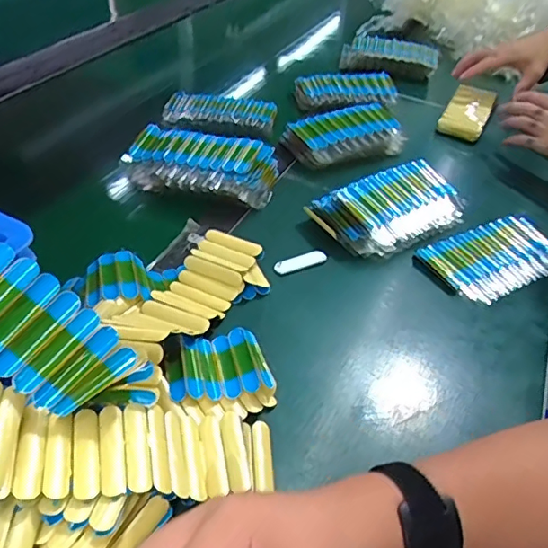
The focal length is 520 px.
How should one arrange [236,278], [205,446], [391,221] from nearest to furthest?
[205,446] < [236,278] < [391,221]

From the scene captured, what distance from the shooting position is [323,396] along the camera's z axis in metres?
0.442

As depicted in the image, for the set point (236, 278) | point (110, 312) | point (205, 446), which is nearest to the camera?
point (205, 446)

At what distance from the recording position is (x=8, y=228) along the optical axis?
1.108 ft

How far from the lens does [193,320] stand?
1.466 feet

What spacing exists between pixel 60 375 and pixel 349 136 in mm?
509

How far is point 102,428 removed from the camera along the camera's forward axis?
340 millimetres

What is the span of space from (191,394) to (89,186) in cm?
124.0

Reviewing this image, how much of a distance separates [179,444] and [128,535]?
0.064 m

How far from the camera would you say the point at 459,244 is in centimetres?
58.9

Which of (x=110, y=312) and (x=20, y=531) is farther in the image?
(x=110, y=312)

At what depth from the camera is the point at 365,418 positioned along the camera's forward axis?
424 mm

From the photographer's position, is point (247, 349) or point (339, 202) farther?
point (339, 202)

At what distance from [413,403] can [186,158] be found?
14.62 inches

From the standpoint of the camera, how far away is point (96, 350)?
323mm

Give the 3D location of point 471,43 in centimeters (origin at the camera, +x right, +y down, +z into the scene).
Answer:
(37.5, -43.8, 98.4)

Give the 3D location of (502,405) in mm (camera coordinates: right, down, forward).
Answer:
(198, 114, 448)

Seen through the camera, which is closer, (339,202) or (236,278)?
(236,278)

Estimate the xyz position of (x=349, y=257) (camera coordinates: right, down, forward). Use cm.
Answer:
(8.1, -1.8, 55.7)

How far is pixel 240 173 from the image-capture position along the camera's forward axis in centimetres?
58.3

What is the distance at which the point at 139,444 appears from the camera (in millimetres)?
336

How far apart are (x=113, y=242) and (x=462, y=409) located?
4.367ft

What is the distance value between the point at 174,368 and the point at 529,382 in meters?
0.318
